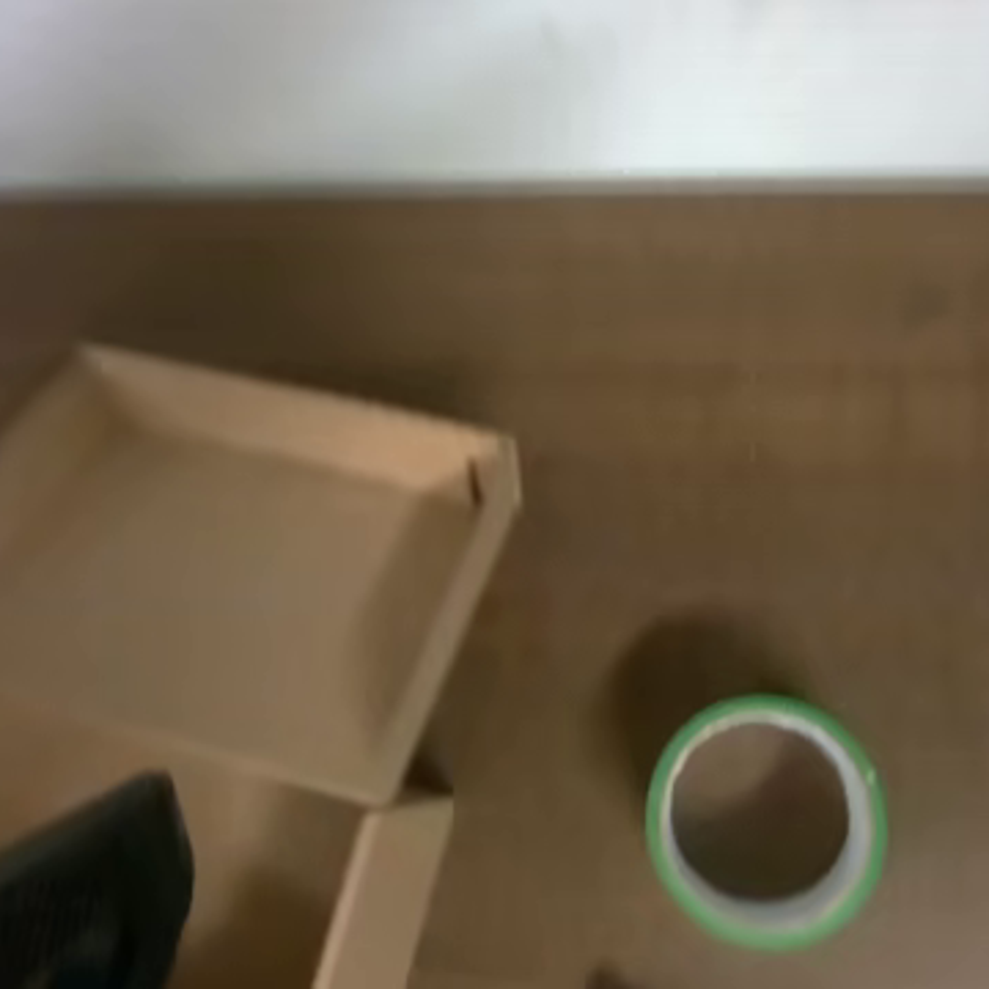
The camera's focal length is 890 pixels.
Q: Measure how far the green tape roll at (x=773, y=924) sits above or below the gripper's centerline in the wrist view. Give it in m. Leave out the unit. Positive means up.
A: -0.220
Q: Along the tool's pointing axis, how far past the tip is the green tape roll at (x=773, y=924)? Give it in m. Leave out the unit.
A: 0.168
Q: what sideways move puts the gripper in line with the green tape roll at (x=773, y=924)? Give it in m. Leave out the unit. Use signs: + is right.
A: +0.057
